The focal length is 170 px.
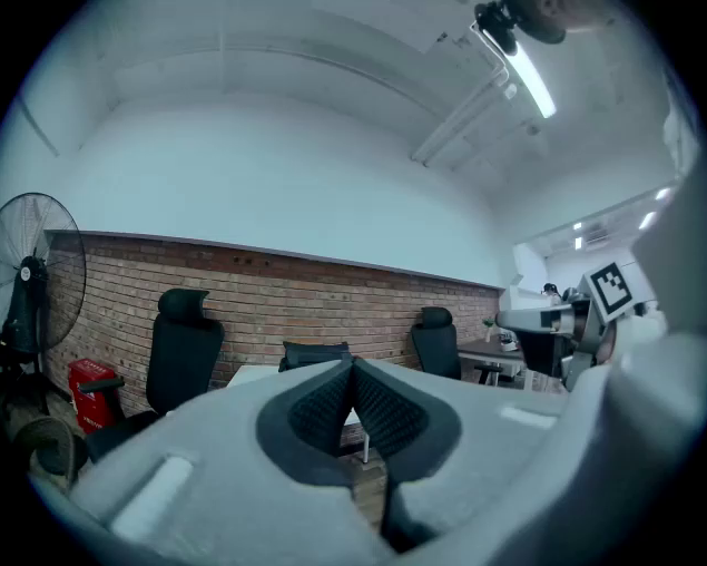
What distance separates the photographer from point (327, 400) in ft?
0.254

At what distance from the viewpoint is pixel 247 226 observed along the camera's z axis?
0.820 meters

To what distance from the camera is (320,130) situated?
3.688ft

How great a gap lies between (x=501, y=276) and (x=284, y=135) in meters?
3.040

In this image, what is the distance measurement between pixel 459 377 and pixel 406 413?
1.590m

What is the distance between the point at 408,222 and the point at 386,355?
1070mm

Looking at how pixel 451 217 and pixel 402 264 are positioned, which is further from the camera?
pixel 451 217

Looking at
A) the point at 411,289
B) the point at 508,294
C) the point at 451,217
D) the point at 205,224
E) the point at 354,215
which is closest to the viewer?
the point at 205,224

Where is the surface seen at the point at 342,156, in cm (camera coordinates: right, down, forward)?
(-9.1, -101.6, 115.7)

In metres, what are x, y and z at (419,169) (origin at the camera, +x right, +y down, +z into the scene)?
(0.714, -1.232, 1.551)

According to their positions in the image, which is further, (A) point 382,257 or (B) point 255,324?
(A) point 382,257

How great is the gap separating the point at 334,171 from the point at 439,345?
1572mm

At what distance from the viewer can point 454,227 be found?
63.05 inches

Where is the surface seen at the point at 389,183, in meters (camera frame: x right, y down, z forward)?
(0.306, -0.859, 1.301)

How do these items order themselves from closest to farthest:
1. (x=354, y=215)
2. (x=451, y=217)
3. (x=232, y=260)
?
(x=232, y=260) → (x=354, y=215) → (x=451, y=217)

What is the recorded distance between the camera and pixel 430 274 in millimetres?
1309

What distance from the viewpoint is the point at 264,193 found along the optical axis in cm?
88.1

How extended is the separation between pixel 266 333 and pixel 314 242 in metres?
0.605

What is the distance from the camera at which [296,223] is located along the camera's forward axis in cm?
93.4

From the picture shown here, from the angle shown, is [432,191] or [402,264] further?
[432,191]

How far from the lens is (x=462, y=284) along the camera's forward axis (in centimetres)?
170.1

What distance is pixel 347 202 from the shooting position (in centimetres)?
109.8

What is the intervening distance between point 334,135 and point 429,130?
4.043ft
